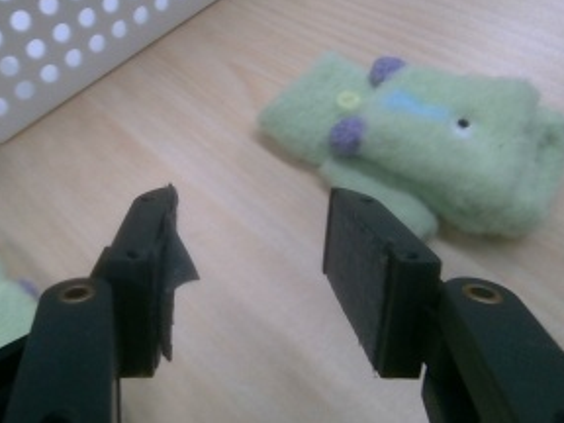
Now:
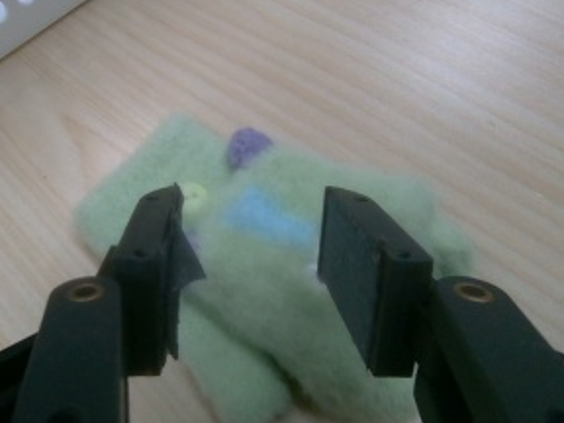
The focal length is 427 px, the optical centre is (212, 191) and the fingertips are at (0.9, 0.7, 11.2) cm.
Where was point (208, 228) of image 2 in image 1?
[368, 114]
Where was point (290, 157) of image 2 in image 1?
[423, 70]
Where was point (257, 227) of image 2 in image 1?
[406, 110]
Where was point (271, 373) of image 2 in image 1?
[424, 206]
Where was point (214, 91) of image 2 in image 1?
[345, 45]
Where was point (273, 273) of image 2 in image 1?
[425, 132]
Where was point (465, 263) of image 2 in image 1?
out of view
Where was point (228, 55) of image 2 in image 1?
[352, 22]
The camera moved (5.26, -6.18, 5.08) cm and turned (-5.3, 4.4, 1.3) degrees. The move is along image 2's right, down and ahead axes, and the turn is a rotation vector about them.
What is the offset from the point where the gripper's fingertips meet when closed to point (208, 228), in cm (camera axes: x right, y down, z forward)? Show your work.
Same point in image 1: (368, 114)
Lens distortion: small
Corrected for the turn = (368, 114) rotated by (5.3, -4.4, -1.3) degrees = (332, 72)
Disparity in y = 72 - 228 = -156 px
Pixels from centre = 72 - 191 = -119 px
Depth = (focal length * move down - pixels from centre * move ahead) / disparity = (427 * (-6.18) - (-119) * 5.08) / (-156) = (-2638.86 - (-604.52)) / (-156) = -2034.34 / (-156) = 13.0 cm
Right of the camera = (x - centre x) * depth / focal length = (208 - 212) * 13.0 / 427 = -0.1 cm
Down from the camera = (y - centre y) * depth / focal length = (228 - 191) * 13.0 / 427 = 1.1 cm
Offset = (right, down, depth) - fingertips = (-0.1, 1.1, 13.0) - (0.9, 0.7, 11.2) = (-1.0, 0.4, 1.8) cm
Between the fingers? no
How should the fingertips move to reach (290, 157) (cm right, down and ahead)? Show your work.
Same point in image 1: (423, 70)
Lens distortion: small
Corrected for the turn = (423, 70) rotated by (5.3, -4.4, -1.3) degrees = (386, 27)
Disparity in y = 27 - 157 = -130 px
Pixels from centre = 27 - 191 = -164 px
Depth = (focal length * move down - pixels from centre * move ahead) / disparity = (427 * (-6.18) - (-164) * 5.08) / (-130) = (-2638.86 - (-833.12)) / (-130) = -1805.74 / (-130) = 13.9 cm
Right of the camera = (x - centre x) * depth / focal length = (290 - 212) * 13.9 / 427 = 2.5 cm
Down from the camera = (y - centre y) * depth / focal length = (157 - 191) * 13.9 / 427 = -1.1 cm
Offset = (right, down, depth) - fingertips = (2.5, -1.1, 13.9) - (0.9, 0.7, 11.2) = (1.6, -1.8, 2.7) cm
Between the fingers? no
